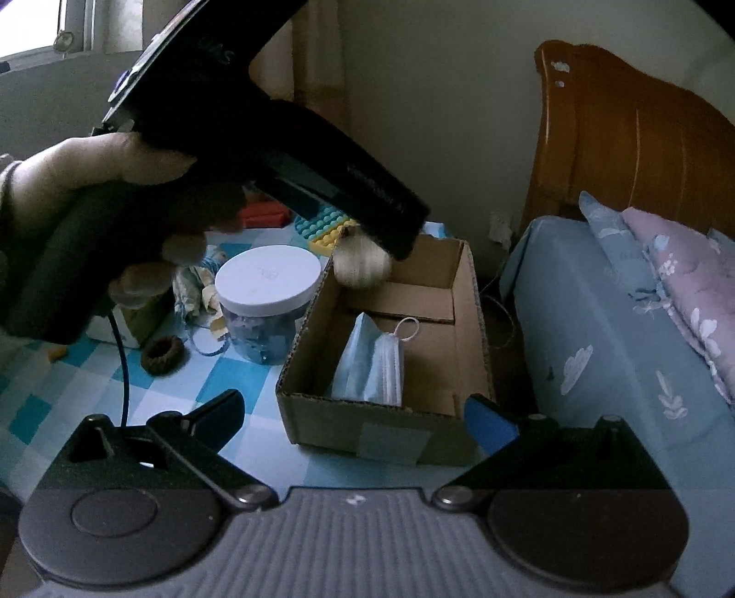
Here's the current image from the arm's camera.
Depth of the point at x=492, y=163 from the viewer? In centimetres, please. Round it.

I'd say 101 centimetres.

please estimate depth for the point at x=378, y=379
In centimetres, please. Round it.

Depth: 24 centimetres.

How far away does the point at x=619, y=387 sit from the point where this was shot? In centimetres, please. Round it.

It's 44 centimetres away.

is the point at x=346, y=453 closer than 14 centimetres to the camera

no

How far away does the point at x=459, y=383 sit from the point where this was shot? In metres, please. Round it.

The depth is 0.27 metres.

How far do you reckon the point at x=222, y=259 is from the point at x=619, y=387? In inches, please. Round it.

Approximately 25 inches.

